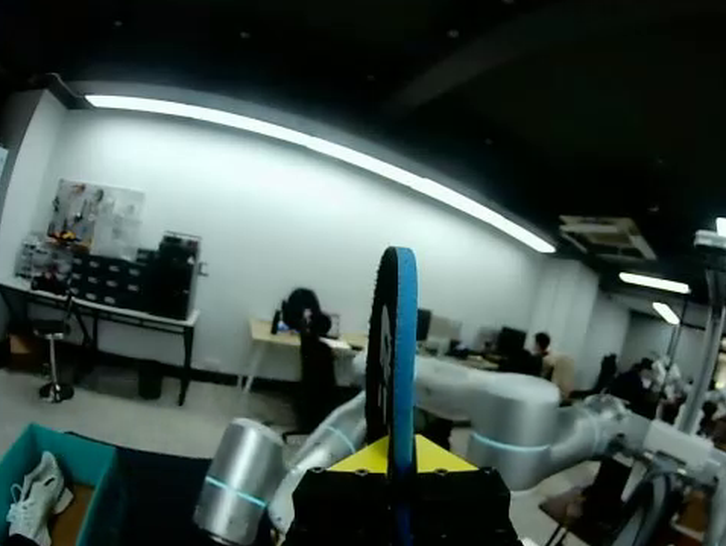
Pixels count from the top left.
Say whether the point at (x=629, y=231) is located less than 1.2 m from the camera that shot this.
no

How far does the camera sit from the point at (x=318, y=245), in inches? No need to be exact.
Approximately 128 in.

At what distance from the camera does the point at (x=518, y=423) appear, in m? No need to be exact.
That's 0.34 m.

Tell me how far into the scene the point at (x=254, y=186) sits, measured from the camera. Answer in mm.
It's roughly 2936 mm from the lens.

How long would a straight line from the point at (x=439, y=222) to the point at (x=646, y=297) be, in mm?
approx 4799 mm

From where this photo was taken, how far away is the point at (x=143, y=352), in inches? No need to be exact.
Around 101 in.

